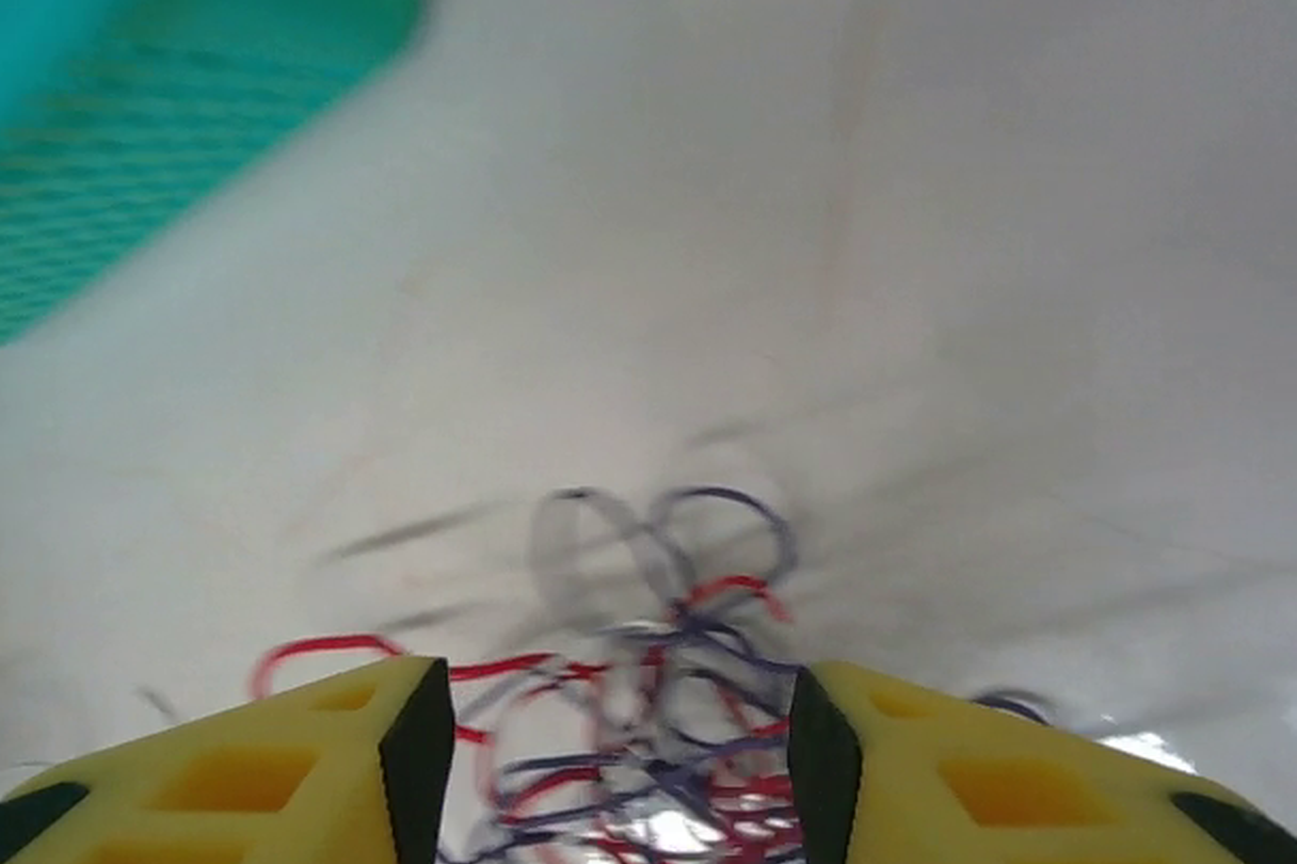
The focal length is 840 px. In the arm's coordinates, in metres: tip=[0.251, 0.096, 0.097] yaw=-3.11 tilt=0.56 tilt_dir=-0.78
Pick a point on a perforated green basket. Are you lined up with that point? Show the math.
Perforated green basket: at (152, 33)
Spot straight below the gripper: (789, 534)
Gap right in the picture ≈ -0.088 m
Gap up in the picture ≈ 0.090 m
Picture right, in the arm's axes = (cos(yaw), sin(yaw)) = (cos(-3.11), sin(-3.11)) = (-1.000, -0.032)
Picture up, in the arm's axes = (-sin(yaw), cos(yaw)) = (0.032, -1.000)
Move = gap right × picture right + gap up × picture up = -0.088 × (-1.000, -0.032) + 0.090 × (0.032, -1.000) = (0.091, -0.087) m
Target = tip + move = (0.251, 0.096) + (0.091, -0.087) = (0.342, 0.009) m
Length of the move = √(0.091² + (-0.087)²) = 0.126 m
Lined up (within 0.02 m)? 0.126 ≥ 0.02, so no
